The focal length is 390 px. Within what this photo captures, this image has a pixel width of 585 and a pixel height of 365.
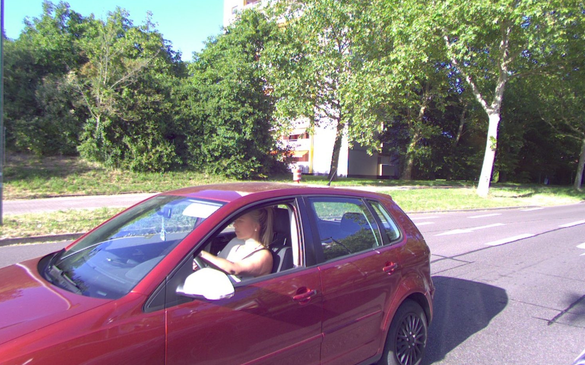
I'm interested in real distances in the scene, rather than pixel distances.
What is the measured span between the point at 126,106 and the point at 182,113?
3.04 meters

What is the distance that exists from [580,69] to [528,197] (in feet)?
24.9

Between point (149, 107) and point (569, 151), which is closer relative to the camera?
point (149, 107)

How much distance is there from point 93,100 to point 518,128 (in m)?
42.2

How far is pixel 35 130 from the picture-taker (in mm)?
17825

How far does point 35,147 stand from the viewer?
17.4 m

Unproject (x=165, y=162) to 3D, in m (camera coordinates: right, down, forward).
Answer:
(-6.79, -1.01, 20.36)

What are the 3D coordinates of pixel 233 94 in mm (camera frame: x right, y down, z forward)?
(-3597, -5088, 23248)

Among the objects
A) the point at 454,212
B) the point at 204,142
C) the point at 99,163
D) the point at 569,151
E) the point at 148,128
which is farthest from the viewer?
the point at 569,151

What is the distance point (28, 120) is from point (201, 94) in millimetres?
9033

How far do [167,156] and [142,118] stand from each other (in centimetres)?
236

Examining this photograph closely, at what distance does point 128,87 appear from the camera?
726 inches

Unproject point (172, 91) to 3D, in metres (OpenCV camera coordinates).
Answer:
(-6.86, -5.01, 21.81)

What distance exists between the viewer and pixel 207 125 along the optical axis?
21863 mm

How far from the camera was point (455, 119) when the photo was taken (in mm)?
40450

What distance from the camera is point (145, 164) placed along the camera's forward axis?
63.6 ft

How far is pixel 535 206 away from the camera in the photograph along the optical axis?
2127 cm

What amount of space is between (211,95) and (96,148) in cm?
752

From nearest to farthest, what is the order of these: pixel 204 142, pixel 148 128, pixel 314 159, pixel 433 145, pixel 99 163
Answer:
pixel 99 163
pixel 148 128
pixel 204 142
pixel 433 145
pixel 314 159

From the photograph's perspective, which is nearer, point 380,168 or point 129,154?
point 129,154

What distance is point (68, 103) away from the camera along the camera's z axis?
63.5ft

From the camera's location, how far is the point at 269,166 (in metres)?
24.9
